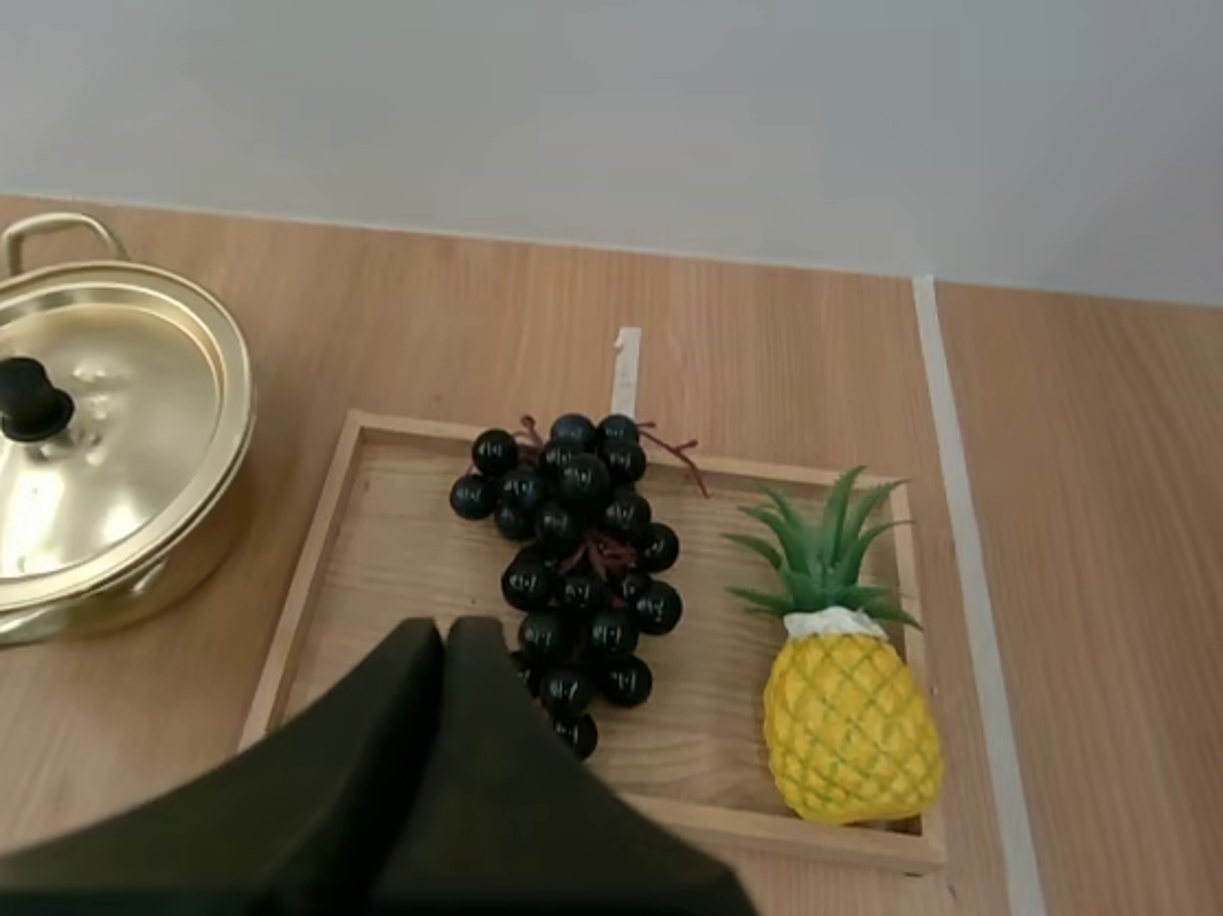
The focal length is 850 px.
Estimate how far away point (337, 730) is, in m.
0.079
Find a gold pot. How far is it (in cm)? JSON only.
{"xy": [42, 447], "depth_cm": 33.2}
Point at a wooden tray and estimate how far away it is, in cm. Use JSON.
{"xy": [389, 556], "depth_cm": 38.0}
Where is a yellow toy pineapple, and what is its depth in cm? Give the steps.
Pixel: (848, 728)
Endpoints: (810, 526), (861, 820)
Size in the image = √((861 − 810)² + (820 − 526)²) = 298 px
Actual size ≈ 10.5 cm
Depth = focal length × actual size ÷ size in the image = 850 × 10.5 ÷ 298 = 29.9 cm
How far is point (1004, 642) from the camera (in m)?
0.365
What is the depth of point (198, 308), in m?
0.376
